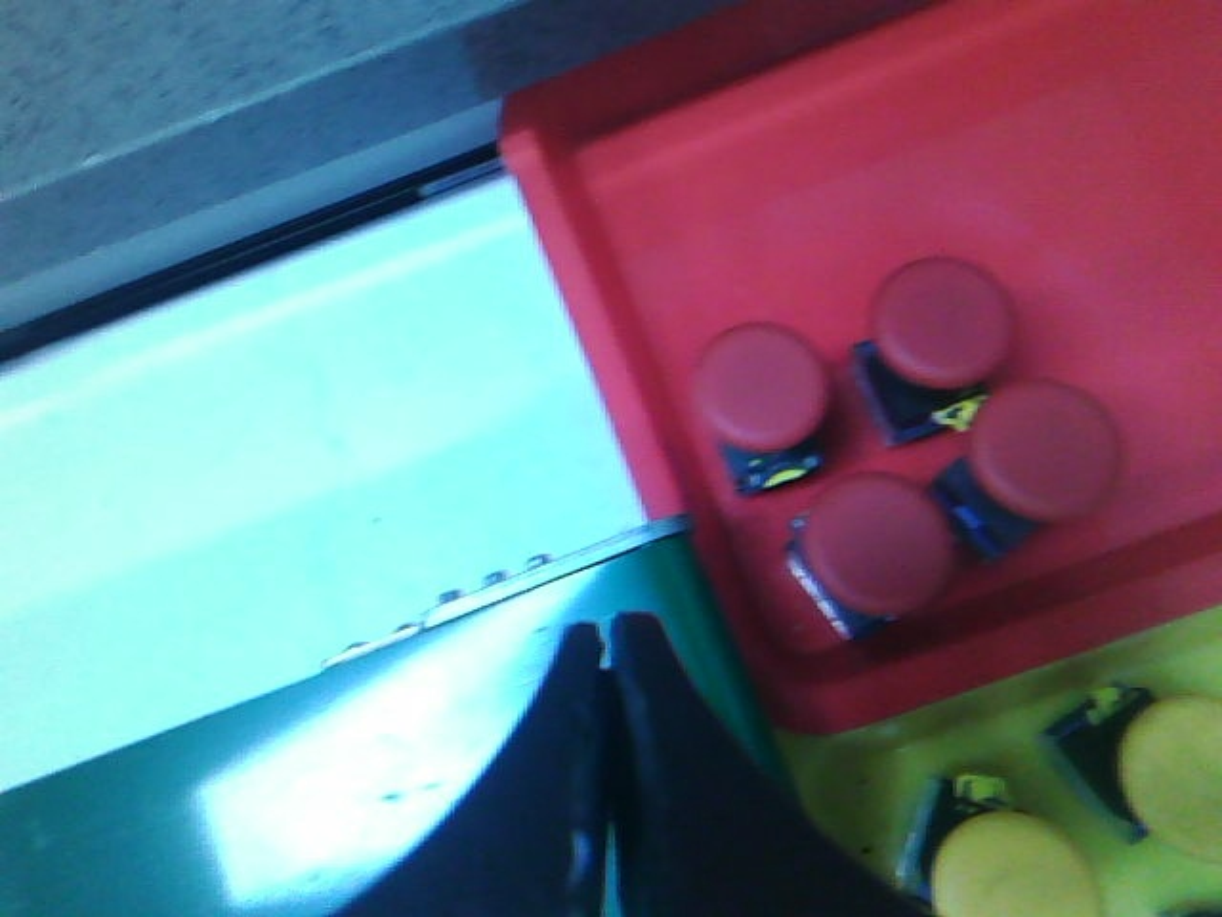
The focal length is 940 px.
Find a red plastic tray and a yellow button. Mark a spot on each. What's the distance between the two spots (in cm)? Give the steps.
Red plastic tray: pixel (1037, 142), depth ≈ 34.4 cm
Yellow button: pixel (1003, 864), depth ≈ 22.4 cm
Offset across the image ≈ 21.7 cm
Depth offset = 34.4 − 22.4 = 12.0 cm
Total distance = √(offset across the image² + depth offset²) = √(21.7² + 12.0²) = 24.8 cm
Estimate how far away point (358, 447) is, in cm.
35.9
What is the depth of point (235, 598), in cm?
35.1
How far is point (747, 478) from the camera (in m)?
0.29
